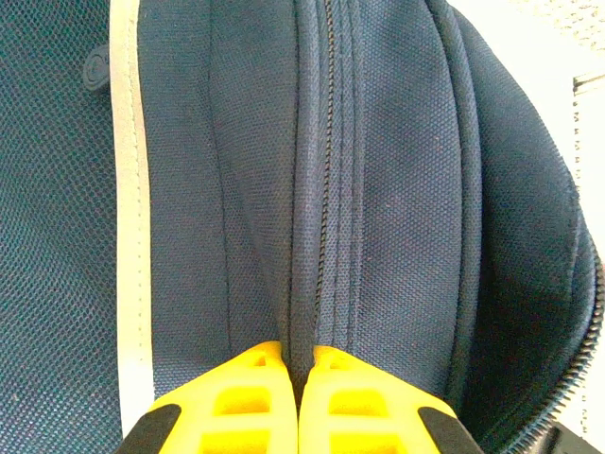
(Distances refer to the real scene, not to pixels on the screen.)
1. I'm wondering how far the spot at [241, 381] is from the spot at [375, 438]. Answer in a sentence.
They're about 2.7 centimetres apart.
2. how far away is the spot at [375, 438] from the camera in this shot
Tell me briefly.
Approximately 5.8 centimetres.
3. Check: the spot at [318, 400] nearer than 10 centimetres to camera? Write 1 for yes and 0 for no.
1
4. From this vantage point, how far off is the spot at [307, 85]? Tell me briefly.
7.9 centimetres, roughly.
